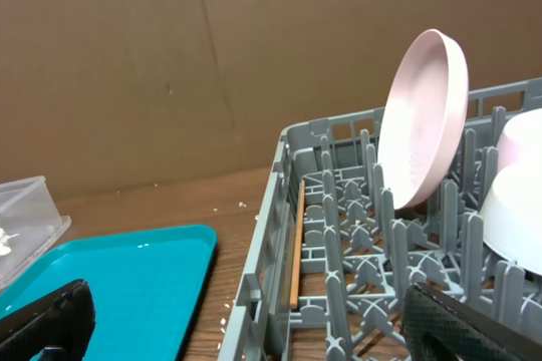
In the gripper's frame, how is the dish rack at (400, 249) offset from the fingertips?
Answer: Move 4.8 inches to the right, 3.4 inches down and 5.5 inches forward.
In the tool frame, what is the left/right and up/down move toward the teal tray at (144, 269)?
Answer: The sideways and vertical offset from the gripper's axis to the teal tray at (144, 269) is 5.5 inches to the left and 8.7 inches down.
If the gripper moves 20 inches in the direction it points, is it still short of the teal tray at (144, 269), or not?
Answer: no
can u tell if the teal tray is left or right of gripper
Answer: Going by the photo, left.
